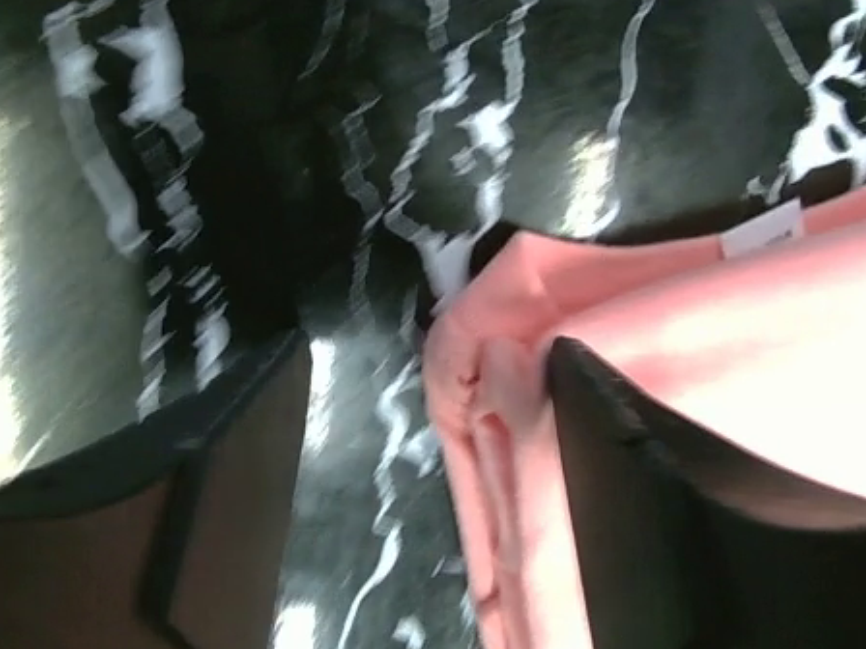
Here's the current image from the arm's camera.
Hand placement for shoving the small white tag at pixel x=764, y=230 away from the gripper: left or right side of it, from the camera's view?
A. right B. left
B
If the robot turns its camera a little to the right, does the small white tag at pixel x=764, y=230 move toward the middle of the view?
A. no B. yes
B
